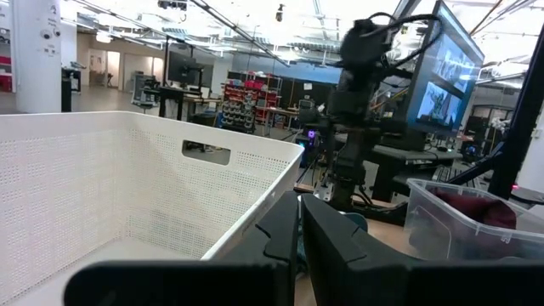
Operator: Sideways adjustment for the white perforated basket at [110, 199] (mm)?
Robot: left 257
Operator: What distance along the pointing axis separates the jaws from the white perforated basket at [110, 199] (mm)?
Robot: 267
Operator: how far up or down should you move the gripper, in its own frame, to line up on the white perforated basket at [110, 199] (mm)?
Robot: down 147
